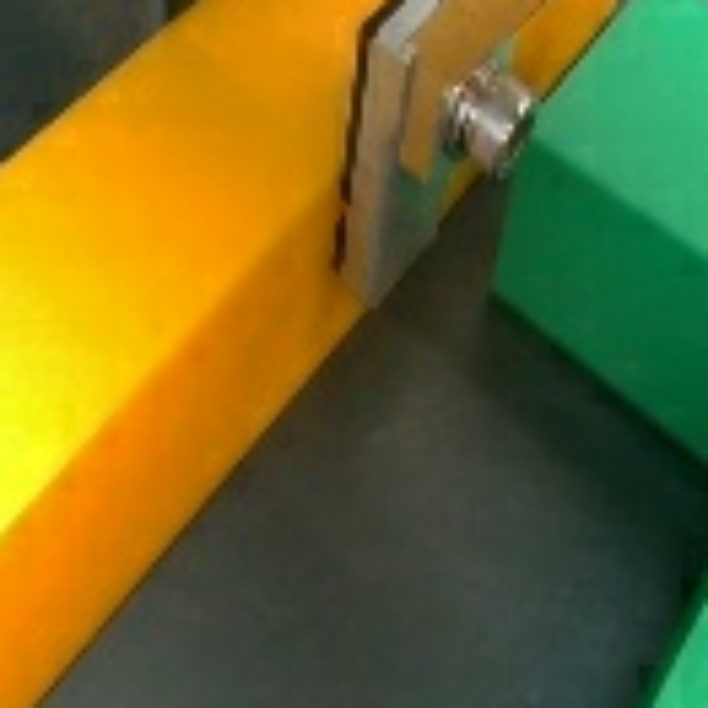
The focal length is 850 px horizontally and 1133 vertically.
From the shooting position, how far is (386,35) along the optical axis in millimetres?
108

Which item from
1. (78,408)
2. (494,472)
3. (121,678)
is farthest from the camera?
(494,472)

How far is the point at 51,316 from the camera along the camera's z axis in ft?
0.350

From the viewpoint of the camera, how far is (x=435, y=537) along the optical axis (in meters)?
0.141

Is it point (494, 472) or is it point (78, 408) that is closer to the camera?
point (78, 408)

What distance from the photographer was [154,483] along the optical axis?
0.119 m

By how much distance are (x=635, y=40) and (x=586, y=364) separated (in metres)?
0.044

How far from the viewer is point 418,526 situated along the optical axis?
0.142 meters

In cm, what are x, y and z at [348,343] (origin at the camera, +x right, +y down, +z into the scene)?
(-0.1, -0.2, 15.8)

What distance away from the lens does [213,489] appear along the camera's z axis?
13.8 centimetres

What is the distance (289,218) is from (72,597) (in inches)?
1.97

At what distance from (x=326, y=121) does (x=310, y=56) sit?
1.2 centimetres

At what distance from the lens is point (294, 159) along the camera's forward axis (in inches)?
4.89

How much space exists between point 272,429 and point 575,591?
0.172 ft

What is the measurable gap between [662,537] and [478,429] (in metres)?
0.031

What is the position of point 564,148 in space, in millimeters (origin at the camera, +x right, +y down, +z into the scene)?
(33, -25, 141)

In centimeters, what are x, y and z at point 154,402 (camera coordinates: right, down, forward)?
(-2.6, 0.5, 10.9)

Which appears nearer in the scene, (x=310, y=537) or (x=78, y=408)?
(x=78, y=408)

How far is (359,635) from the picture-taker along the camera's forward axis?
13.2 cm

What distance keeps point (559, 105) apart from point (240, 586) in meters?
0.079

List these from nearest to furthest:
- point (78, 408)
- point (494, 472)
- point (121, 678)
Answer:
point (78, 408)
point (121, 678)
point (494, 472)

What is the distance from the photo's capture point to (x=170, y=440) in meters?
0.117
